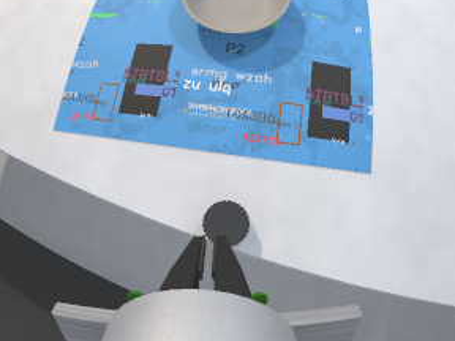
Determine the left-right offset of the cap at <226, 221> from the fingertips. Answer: 0.8 centimeters to the right
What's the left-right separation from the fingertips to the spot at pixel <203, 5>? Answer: 1.4 centimeters to the left
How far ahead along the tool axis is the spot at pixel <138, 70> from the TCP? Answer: 14.9 centimeters
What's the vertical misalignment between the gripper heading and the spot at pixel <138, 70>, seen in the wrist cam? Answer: 7.1 centimeters up
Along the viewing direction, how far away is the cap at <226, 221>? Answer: 21.5 centimeters
